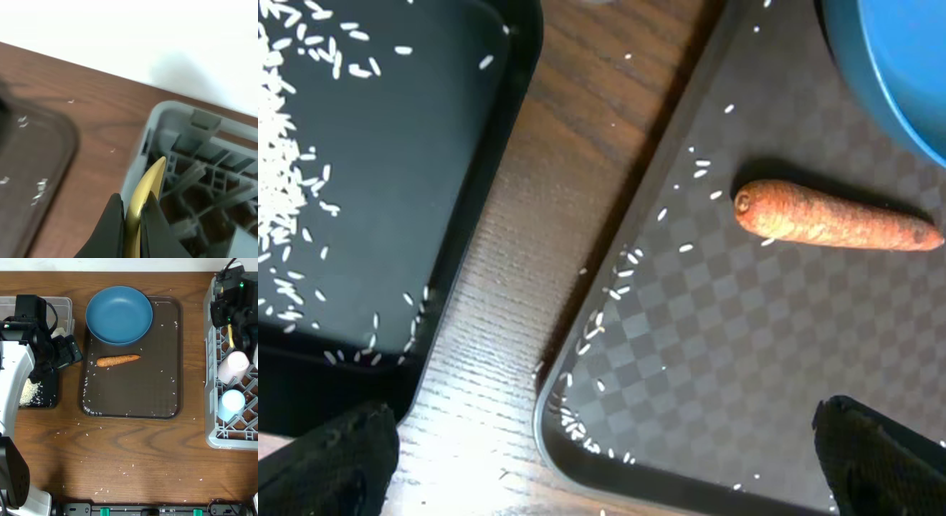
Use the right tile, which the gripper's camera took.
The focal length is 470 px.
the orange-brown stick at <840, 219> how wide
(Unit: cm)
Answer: Approximately 2.3 cm.
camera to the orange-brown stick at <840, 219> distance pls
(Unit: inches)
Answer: Approximately 8.4 in.
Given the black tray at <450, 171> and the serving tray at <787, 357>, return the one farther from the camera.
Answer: The serving tray.
